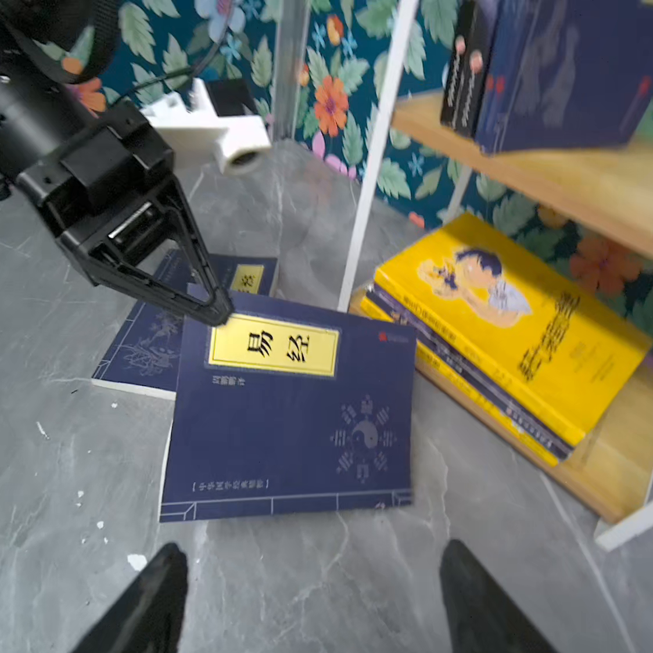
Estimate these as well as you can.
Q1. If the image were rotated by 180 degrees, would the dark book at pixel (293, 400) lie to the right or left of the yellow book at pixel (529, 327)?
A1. right

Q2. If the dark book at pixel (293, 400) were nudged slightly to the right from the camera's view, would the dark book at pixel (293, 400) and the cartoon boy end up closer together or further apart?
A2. closer together

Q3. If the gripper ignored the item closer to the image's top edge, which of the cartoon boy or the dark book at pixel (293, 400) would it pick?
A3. the dark book

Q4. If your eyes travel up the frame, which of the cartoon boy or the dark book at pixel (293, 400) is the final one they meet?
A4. the cartoon boy

